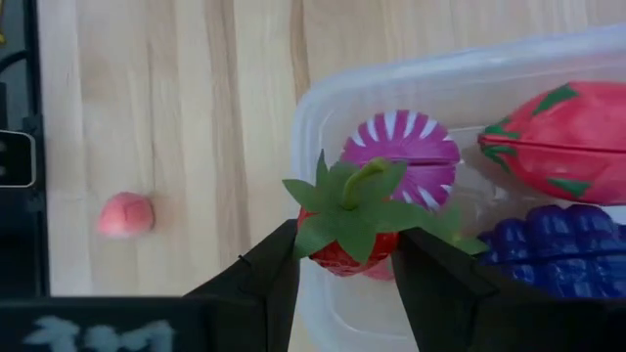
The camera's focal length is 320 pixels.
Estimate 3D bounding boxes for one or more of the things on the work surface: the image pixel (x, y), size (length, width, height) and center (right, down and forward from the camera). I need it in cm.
small pink toy: [127, 214]; [2.8, 2.1, 2.8]; [-12.1, 2.5, 20.9] cm

